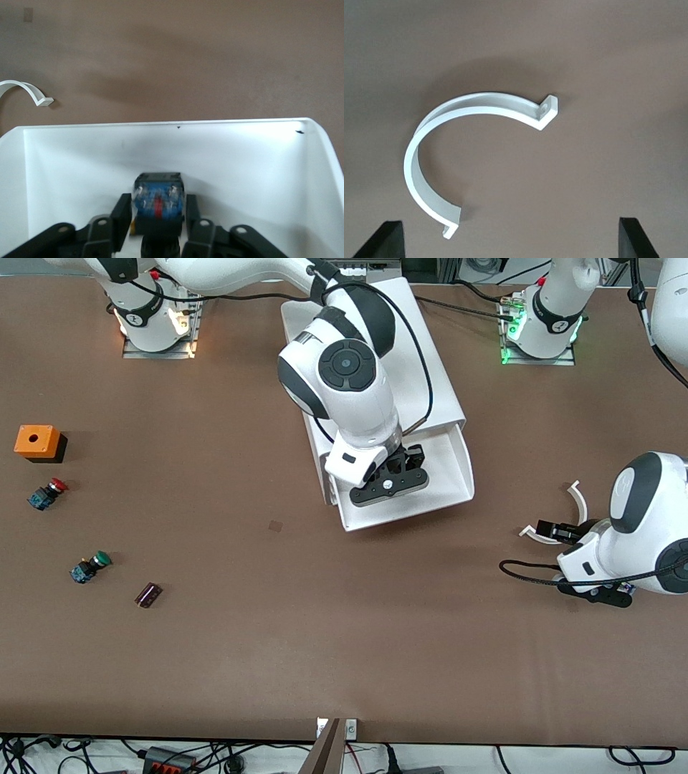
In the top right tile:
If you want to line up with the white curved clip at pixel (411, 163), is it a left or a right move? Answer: It's left for the white curved clip at pixel (411, 163).
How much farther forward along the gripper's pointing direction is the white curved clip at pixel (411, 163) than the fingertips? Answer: Close to 7 in.
